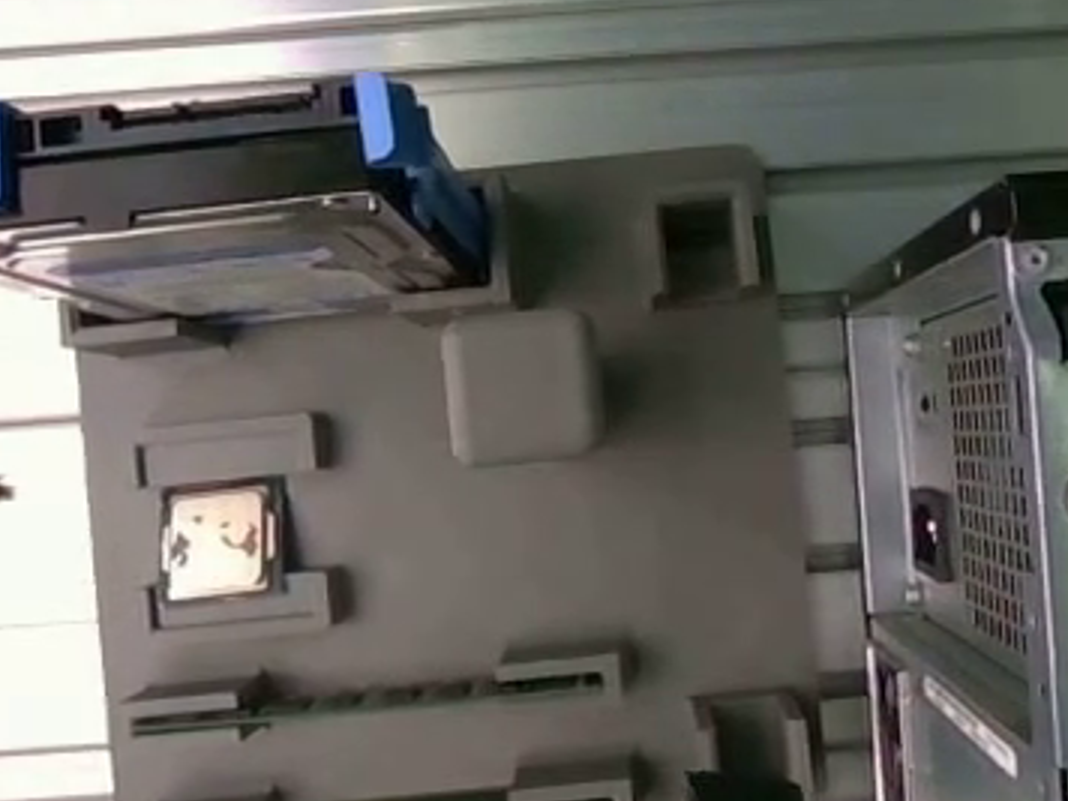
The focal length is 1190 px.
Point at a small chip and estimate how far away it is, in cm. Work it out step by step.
Position in the image: (220, 532)
Edges: (164, 548), (274, 538)
Size in pixels = √((274 - 164)² + (548 - 538)²) = 110 px
True size ≈ 3.3 cm
Depth = focal length · true size / size in pixels = 1190 · 3.3 / 110 = 35.7 cm
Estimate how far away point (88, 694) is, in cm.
37.0
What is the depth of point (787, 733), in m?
0.335
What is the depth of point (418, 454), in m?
0.366
